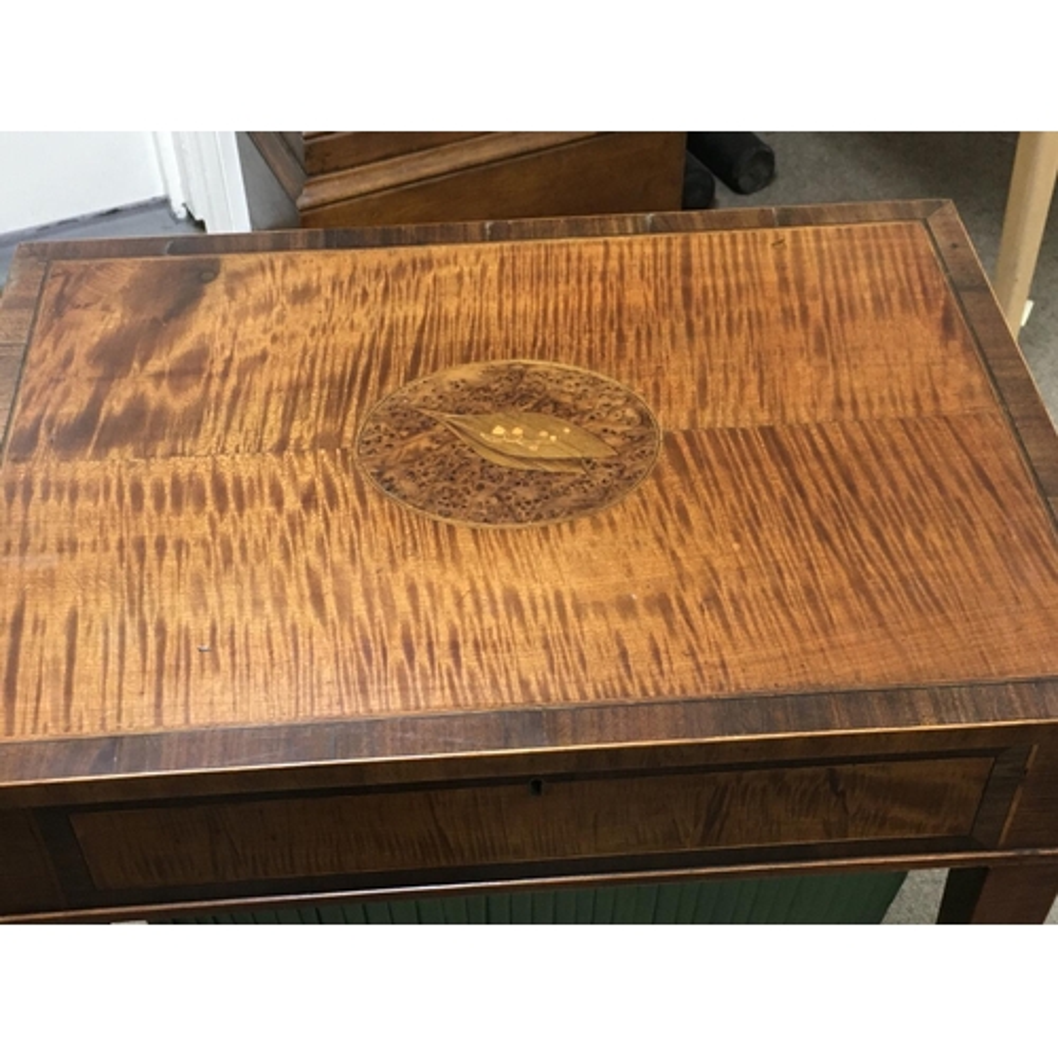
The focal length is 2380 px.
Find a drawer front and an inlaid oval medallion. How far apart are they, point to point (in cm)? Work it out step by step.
Drawer front: at (527, 822), depth ≈ 98.4 cm
Inlaid oval medallion: at (508, 443), depth ≈ 106.3 cm
Difference across the image ≈ 16.0 cm
Depth difference = 106.3 - 98.4 = 7.9 cm
Total distance = √(difference across the image² + depth difference²) = √(16.0² + 7.9²) = 17.8 cm
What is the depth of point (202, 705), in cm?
95.8
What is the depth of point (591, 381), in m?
1.09
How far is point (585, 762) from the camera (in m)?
0.95
